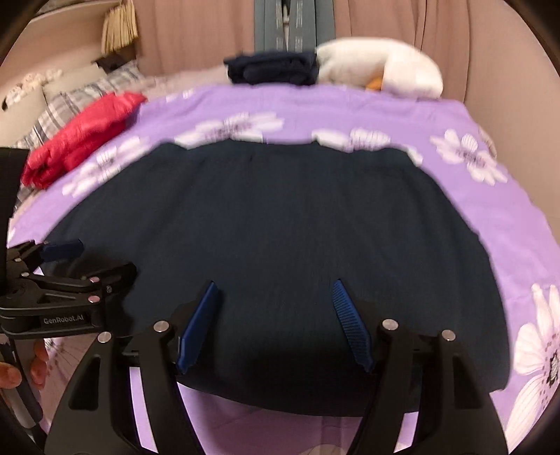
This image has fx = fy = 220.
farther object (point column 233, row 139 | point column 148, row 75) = point column 148, row 75
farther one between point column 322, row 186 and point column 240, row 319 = point column 322, row 186
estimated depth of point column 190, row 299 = 13.3 cm
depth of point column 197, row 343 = 7.8 cm
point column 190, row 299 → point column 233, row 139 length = 28.1 cm
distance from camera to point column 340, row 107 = 51.0 cm
